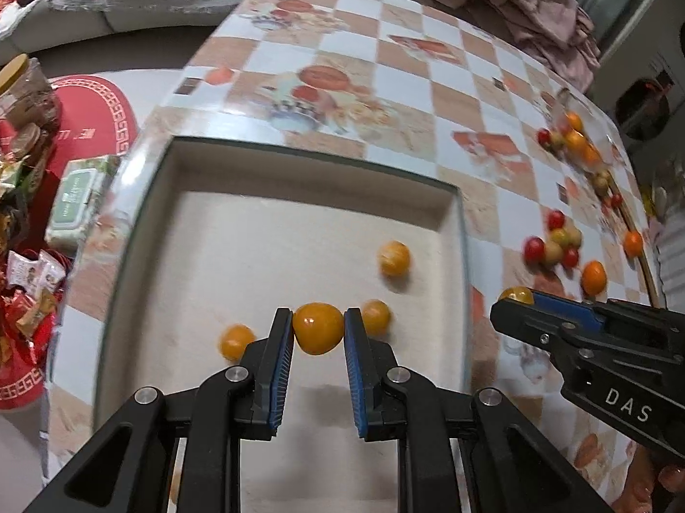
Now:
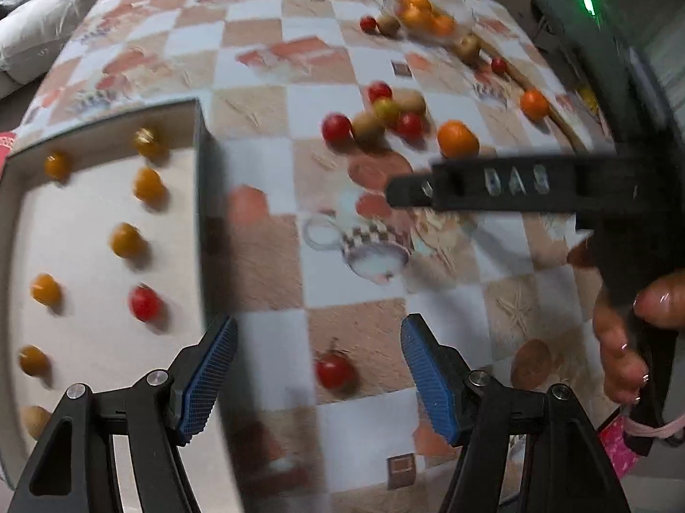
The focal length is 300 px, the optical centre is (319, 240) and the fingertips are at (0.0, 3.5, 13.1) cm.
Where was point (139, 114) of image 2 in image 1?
[381, 170]
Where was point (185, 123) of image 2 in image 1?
[431, 201]
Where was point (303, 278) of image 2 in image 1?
[496, 374]
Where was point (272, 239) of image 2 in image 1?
[484, 339]
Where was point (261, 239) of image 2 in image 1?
[477, 338]
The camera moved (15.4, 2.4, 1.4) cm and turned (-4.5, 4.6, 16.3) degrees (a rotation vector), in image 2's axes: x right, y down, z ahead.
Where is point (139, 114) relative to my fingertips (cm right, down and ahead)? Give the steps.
In image 1: (381, 170)
Lens distortion: too large to triangulate
Depth by eye ≈ 18.2 cm
Right of the camera ≈ -13.5 cm
Down from the camera ≈ -9.5 cm
From the fingertips = (right, down, depth) - fingertips = (-13.5, -9.5, 18.2) - (0.0, 3.5, 13.1) = (-13.5, -13.0, 5.1) cm
Would closing now pinch that exact spot? no
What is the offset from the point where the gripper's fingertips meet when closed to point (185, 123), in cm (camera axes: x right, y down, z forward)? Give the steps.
In image 1: (431, 201)
Lens distortion: too large to triangulate
Depth by eye ≈ 20.3 cm
Right of the camera ≈ -10.3 cm
Down from the camera ≈ -9.0 cm
From the fingertips = (right, down, depth) - fingertips = (-10.3, -9.0, 20.3) - (0.0, 3.5, 13.1) = (-10.3, -12.5, 7.2) cm
Would closing now pinch that exact spot? no
